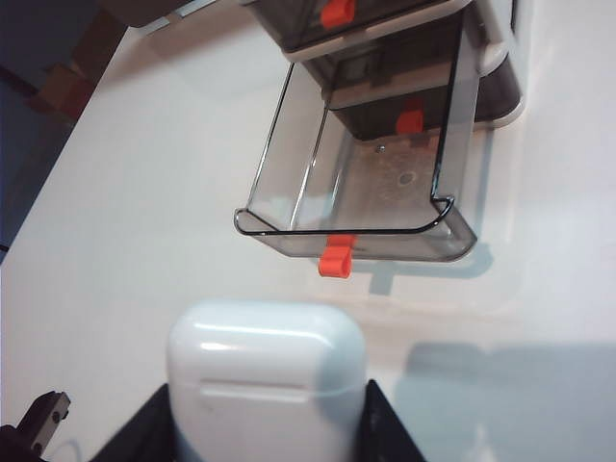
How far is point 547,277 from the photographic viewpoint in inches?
9.41

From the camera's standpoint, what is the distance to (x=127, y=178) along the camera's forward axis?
0.58m

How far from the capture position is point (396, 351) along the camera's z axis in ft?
0.88

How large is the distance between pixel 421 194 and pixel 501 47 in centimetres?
10.3

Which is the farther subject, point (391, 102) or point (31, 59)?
point (31, 59)

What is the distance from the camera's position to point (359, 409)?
0.09 m

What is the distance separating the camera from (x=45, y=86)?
8.250 feet

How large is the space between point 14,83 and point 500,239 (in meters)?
3.13

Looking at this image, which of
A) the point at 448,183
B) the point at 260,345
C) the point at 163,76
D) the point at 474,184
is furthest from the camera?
the point at 163,76

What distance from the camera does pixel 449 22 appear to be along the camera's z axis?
26.5cm

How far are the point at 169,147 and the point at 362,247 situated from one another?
15.91 inches

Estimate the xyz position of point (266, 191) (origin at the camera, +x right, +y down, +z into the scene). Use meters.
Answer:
(-0.029, -0.024, 0.271)

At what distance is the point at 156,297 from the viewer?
42.8 cm

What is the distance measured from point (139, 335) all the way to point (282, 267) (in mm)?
169

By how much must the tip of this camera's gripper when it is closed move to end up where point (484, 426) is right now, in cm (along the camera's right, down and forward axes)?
(9.6, 6.3, 12.8)

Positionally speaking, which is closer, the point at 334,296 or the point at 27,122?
the point at 334,296

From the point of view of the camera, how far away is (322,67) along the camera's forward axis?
311mm

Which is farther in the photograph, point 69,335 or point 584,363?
point 69,335

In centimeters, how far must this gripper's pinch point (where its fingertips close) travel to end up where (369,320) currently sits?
19.8

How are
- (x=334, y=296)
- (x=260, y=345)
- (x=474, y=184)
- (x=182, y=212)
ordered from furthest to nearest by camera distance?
1. (x=182, y=212)
2. (x=334, y=296)
3. (x=474, y=184)
4. (x=260, y=345)

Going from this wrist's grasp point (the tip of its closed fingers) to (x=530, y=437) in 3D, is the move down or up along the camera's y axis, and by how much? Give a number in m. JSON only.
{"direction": "down", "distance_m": 0.063}

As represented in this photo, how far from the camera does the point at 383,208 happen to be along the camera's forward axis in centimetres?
32.2

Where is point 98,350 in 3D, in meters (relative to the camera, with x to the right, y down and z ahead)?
(-0.215, 0.122, 0.441)

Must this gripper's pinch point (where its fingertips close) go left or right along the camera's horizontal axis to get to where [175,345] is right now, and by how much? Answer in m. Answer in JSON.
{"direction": "left", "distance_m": 0.019}

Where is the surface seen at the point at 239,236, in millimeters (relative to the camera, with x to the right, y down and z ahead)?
(-68, 6, 400)

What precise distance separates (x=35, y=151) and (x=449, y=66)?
3.02 metres

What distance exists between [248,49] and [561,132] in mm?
401
